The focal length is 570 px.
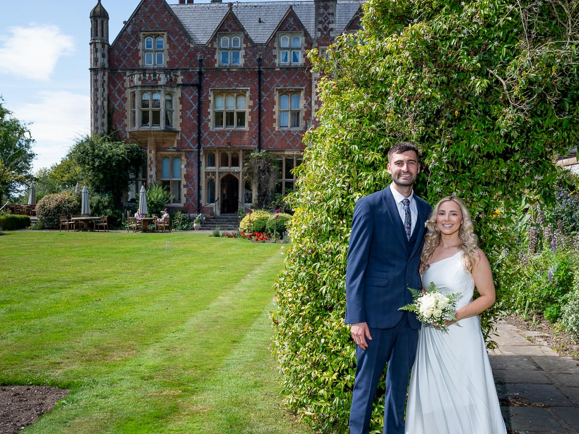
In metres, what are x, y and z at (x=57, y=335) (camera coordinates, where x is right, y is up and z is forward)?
(-2.95, -1.51, 7.19)

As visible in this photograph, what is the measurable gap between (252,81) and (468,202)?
1077 inches

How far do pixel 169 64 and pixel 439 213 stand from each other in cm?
2886

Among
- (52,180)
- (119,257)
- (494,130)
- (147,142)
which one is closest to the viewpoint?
(494,130)

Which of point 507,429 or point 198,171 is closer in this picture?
point 507,429

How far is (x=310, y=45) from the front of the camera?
2980cm

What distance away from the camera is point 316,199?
4.64m

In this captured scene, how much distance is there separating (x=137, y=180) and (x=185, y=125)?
386cm

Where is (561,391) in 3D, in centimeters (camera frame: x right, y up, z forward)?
(269, -173, 570)

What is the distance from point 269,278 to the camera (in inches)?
478

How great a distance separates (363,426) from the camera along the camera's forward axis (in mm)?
3657

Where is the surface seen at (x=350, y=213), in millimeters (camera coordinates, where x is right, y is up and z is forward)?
(455, 23, 4342)

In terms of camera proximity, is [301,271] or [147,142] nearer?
[301,271]

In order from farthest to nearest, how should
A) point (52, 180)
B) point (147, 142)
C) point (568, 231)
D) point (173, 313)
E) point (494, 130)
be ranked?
point (52, 180), point (147, 142), point (568, 231), point (173, 313), point (494, 130)

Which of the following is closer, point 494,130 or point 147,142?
point 494,130

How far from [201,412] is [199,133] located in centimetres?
2665

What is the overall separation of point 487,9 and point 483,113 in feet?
2.26

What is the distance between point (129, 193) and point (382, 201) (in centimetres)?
2797

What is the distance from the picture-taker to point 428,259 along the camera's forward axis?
3.75 m

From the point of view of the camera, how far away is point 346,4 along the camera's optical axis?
104 feet

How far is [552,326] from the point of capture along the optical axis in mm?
8658

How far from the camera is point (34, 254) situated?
15.4m

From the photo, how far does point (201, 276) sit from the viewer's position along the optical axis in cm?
1221
